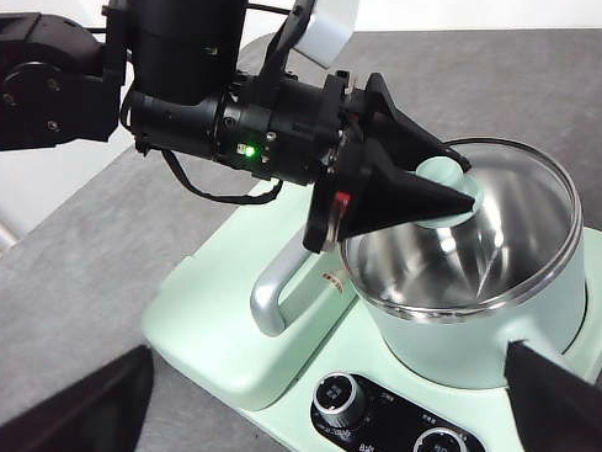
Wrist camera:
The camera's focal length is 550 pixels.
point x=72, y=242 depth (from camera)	32 in.
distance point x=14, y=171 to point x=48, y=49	53 in.
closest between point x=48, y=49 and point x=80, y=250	Point x=48, y=49.
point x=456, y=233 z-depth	15 in.
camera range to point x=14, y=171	58 in.
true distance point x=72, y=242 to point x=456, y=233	24 in.
